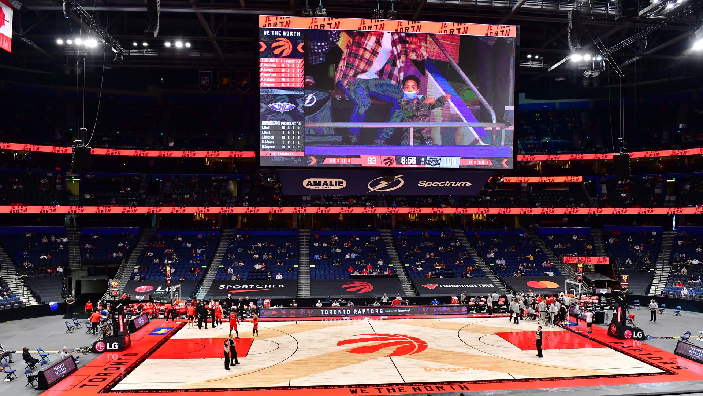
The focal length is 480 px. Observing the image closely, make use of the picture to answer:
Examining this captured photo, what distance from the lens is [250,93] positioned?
4747 cm

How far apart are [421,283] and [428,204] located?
29.1ft

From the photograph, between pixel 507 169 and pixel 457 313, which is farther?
pixel 457 313

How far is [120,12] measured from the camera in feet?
102

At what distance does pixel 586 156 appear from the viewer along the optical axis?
42469 mm

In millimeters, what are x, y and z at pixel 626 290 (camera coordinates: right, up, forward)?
(17066, -5764, 29812)

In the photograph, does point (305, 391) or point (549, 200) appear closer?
point (305, 391)

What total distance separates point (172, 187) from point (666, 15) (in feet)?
127

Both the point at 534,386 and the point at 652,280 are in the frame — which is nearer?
the point at 534,386

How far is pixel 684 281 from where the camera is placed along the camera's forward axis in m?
34.9

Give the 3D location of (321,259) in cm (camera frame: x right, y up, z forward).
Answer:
(-242, -498, 3900)

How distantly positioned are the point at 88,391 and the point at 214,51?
26.4 metres

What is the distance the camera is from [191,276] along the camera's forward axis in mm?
35781

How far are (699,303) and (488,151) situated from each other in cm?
2570

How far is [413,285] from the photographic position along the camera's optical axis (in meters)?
35.7

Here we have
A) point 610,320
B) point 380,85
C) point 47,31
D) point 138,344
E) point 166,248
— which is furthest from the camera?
point 166,248

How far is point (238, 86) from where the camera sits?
3872 centimetres

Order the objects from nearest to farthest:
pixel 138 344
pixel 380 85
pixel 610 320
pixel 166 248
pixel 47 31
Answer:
pixel 380 85
pixel 138 344
pixel 610 320
pixel 47 31
pixel 166 248

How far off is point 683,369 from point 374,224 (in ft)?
97.5

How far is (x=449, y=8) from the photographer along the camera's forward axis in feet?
80.1

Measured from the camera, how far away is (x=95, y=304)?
3366cm

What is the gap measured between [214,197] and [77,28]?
1660cm

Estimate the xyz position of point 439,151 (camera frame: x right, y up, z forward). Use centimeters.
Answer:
(281, 148, 1523)
